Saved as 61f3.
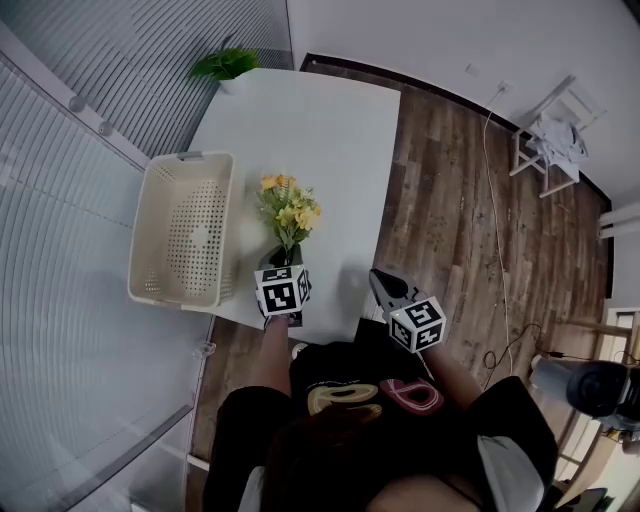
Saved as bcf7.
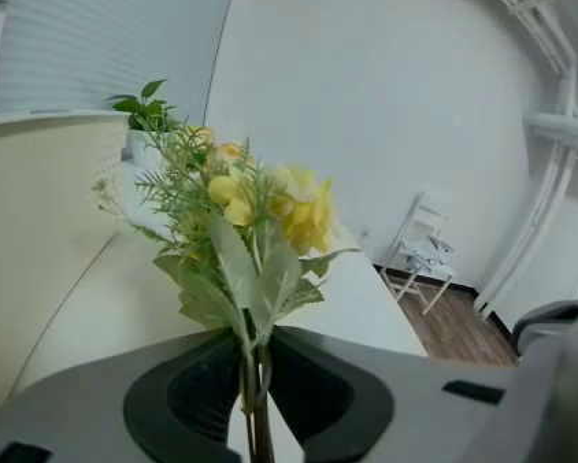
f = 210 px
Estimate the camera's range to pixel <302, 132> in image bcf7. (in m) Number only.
1.29
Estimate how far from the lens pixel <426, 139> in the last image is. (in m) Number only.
1.39
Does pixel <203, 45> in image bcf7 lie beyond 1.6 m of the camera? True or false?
false
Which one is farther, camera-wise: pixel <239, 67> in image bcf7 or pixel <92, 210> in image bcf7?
pixel <239, 67> in image bcf7
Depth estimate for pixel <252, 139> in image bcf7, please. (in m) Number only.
1.26
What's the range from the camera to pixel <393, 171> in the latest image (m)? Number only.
1.49
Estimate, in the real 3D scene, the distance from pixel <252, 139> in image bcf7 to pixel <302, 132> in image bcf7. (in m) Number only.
0.33
